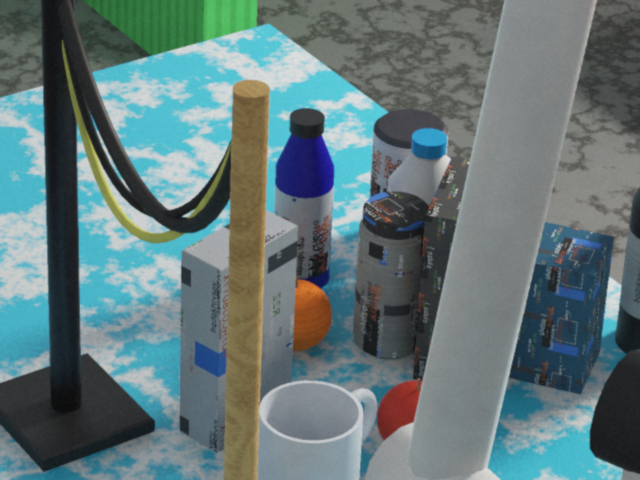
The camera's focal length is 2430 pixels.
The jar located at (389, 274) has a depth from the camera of 2.00 metres.
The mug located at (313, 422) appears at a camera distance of 1.90 metres.
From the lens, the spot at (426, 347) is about 2.01 metres away.
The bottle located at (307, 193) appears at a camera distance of 2.08 metres.
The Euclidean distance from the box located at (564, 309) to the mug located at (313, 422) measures 0.23 metres.
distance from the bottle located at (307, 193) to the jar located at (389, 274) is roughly 0.12 metres
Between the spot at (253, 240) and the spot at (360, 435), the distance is 0.30 metres.
